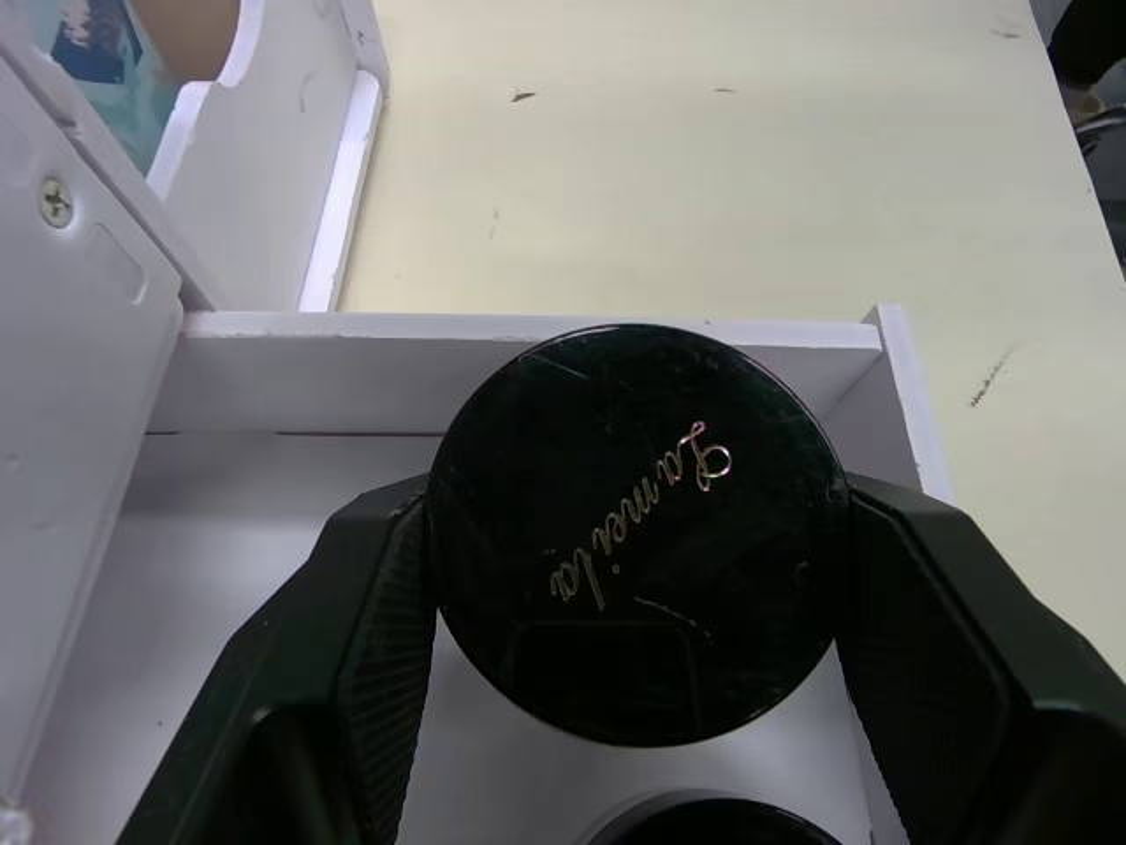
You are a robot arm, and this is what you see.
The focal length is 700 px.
> Tell me the width of the black compact seen at (637, 530) in the real world. (Unit: centimeters) Answer in JSON.
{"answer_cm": 4.8}
> What's the depth to the black compact seen at (637, 530), in centimeters? Answer in JSON.
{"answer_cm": 7.8}
